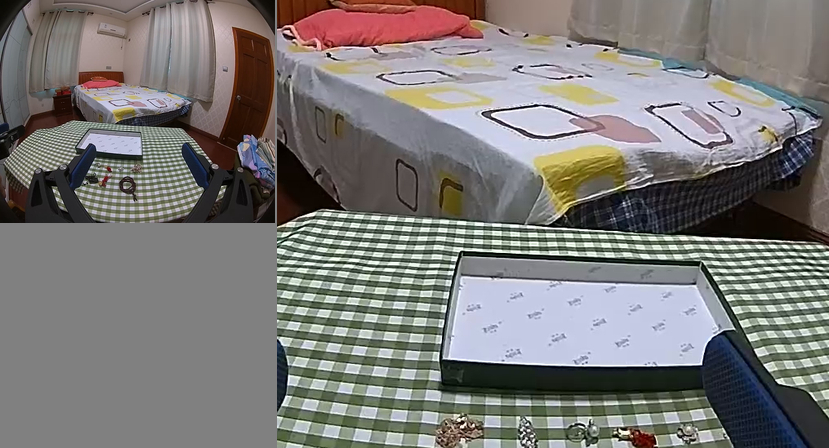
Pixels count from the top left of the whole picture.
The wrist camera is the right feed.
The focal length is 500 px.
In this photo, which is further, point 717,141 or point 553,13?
point 553,13

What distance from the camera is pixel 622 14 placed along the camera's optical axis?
7.180ft

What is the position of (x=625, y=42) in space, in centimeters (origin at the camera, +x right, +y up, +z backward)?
(35.1, 83.8, -223.2)

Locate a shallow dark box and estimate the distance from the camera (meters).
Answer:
(583,328), 0.580 meters

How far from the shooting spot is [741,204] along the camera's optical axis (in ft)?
4.963

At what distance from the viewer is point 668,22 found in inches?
80.92

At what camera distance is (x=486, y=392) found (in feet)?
1.549

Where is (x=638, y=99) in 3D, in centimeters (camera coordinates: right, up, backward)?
(26.0, 36.6, -144.9)

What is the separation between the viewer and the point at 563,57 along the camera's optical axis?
6.696 ft

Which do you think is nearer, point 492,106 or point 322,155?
point 492,106

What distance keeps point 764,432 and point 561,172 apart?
0.797 metres

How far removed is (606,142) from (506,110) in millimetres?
270

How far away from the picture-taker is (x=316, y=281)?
0.593 meters

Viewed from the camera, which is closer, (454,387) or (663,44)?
(454,387)

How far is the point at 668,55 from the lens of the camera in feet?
6.927

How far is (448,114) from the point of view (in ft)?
3.430

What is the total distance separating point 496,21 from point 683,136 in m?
2.118

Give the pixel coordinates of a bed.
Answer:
[521, 120]

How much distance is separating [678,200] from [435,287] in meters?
0.726
